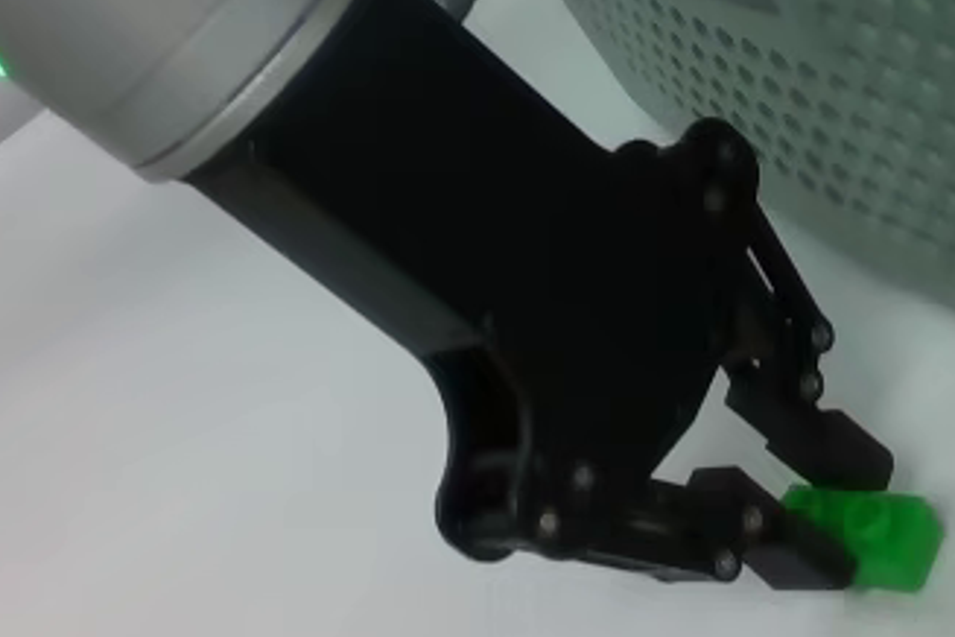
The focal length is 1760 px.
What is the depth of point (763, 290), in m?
0.32
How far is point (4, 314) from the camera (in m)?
0.62
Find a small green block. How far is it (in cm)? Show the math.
Position in the image: (886, 530)
Opposite edges: (857, 585), (865, 495)
Span in the image = √((865 − 857)² + (585 − 495)²) = 90 px
True span ≈ 1.7 cm
Distance = focal length × true span / span in the image = 1760 × 1.7 / 90 = 33.2 cm
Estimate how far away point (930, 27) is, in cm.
28.6
